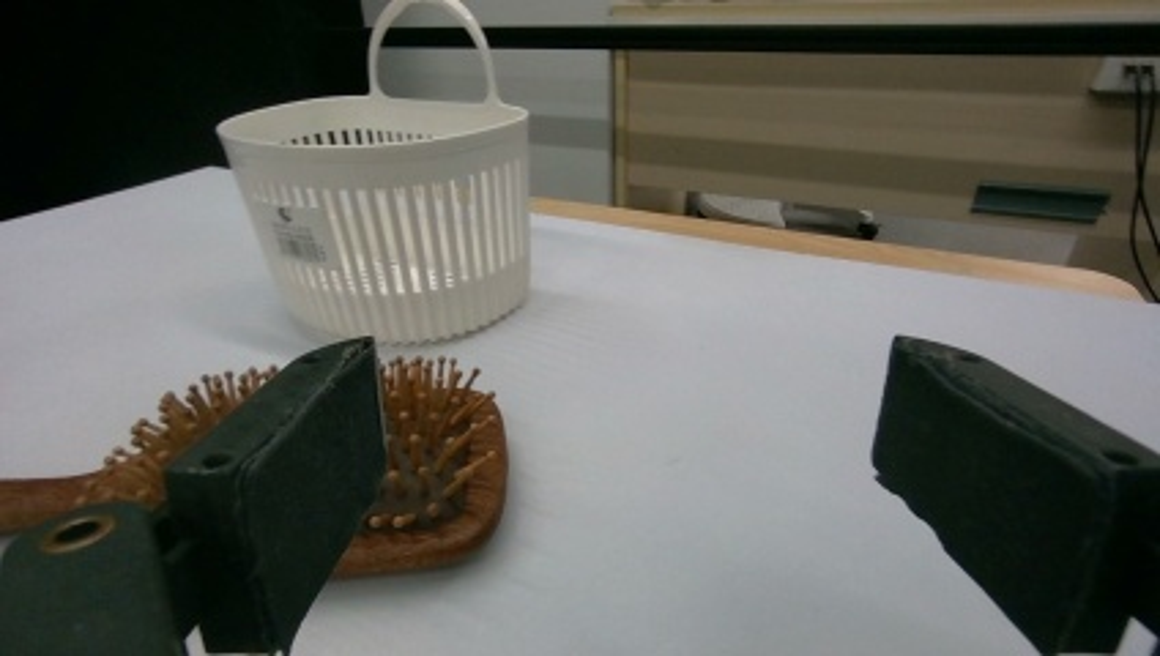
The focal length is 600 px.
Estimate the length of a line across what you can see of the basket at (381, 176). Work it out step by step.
Physical size ≈ 13.8 cm
Edges: (258, 231), (527, 131)
Size in pixels = sqrt((527 - 258)^2 + (231 - 131)^2) = 287 px
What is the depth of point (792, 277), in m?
0.355
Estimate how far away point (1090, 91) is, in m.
1.050
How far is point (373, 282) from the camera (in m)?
0.272
